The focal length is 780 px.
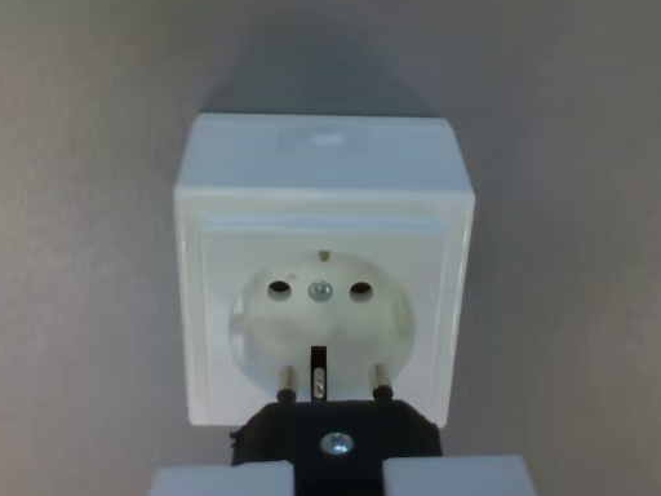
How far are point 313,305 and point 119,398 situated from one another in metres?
0.09

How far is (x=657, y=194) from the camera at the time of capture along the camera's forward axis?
20.7 centimetres

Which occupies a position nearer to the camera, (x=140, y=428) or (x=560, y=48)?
(x=560, y=48)

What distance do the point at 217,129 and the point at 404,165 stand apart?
0.04 metres

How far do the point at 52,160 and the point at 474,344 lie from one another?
4.97 inches

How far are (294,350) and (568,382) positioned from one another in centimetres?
9.7

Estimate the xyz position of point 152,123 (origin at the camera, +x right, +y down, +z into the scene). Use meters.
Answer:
(-0.044, -0.031, 0.194)

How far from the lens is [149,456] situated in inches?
9.62

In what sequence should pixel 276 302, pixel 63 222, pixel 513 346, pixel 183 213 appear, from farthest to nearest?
1. pixel 513 346
2. pixel 63 222
3. pixel 276 302
4. pixel 183 213

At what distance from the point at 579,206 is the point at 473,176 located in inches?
1.18

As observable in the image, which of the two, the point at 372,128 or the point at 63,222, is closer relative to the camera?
the point at 372,128

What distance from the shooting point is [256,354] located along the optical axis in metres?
0.17

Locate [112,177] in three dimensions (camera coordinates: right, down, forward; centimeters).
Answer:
(-5.6, -1.8, 20.0)

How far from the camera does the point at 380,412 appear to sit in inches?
4.82

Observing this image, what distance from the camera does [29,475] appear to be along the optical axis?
247mm

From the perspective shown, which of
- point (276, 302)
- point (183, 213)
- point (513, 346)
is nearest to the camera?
point (183, 213)

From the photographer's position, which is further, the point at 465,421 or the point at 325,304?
the point at 465,421

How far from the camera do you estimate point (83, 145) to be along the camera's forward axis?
0.20 meters

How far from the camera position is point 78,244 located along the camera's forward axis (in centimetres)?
20.9

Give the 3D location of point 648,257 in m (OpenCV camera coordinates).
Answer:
(0.087, 0.003, 0.215)

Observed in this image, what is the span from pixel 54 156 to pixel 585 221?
139 mm

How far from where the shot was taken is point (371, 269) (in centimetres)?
17.3

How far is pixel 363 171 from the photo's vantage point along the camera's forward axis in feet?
0.53
